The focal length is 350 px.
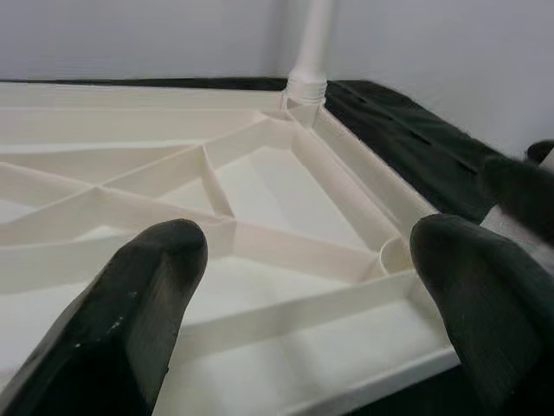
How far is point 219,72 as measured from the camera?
50.3 cm

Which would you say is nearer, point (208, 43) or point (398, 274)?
point (398, 274)

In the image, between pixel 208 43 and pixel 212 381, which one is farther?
pixel 208 43

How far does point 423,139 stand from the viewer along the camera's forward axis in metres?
0.479

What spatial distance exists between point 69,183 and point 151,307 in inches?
8.04

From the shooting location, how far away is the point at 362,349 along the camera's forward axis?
18.3cm

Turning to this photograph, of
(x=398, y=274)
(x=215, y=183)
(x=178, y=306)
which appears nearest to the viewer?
(x=178, y=306)

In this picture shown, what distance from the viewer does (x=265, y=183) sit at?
1.020ft

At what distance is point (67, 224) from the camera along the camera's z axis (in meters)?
0.211

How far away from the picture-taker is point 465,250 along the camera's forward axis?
0.260 feet

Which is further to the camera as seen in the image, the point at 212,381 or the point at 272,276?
the point at 272,276

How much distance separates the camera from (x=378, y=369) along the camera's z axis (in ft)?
0.576

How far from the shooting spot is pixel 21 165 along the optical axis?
24.4 cm

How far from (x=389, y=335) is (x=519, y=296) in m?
0.143

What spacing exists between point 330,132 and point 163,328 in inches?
13.17

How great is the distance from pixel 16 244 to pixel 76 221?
0.032m

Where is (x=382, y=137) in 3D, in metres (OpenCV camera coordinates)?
(0.133, -0.091, 0.457)

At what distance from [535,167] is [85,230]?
0.819ft

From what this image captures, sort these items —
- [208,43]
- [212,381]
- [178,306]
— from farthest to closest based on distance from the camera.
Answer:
[208,43]
[212,381]
[178,306]

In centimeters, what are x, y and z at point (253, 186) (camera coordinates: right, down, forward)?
(-2.4, -1.8, 30.3)

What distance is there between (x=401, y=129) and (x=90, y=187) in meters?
0.412

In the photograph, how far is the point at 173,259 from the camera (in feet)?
0.259

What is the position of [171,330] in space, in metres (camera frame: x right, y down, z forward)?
(-0.024, 0.028, 0.078)
